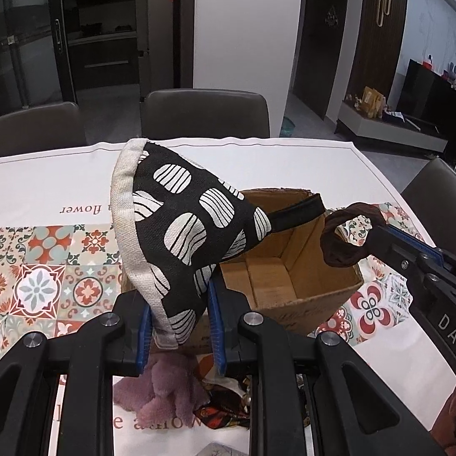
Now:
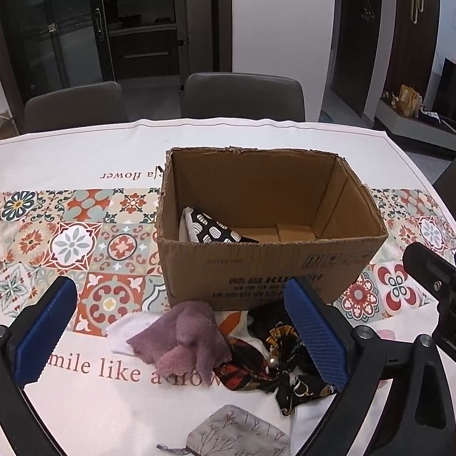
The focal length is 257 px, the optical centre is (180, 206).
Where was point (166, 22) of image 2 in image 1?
[126, 30]
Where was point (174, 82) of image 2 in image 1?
[133, 91]
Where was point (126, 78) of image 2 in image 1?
[85, 88]
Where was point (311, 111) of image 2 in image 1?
[274, 122]
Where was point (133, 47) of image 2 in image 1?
[93, 56]
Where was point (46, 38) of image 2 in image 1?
[5, 50]
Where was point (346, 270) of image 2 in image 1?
[320, 316]
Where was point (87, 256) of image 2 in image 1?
[54, 302]
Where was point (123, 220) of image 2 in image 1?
[86, 261]
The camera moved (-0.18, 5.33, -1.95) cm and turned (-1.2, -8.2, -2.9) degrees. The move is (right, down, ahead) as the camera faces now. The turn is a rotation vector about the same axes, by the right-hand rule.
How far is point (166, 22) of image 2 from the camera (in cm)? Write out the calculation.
In image 1: (126, 30)
Lens distortion: too large to triangulate
Depth ≈ 274.1 cm
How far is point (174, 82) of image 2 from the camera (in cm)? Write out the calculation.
In image 1: (133, 91)
Lens distortion: too large to triangulate
Depth ≈ 302.0 cm
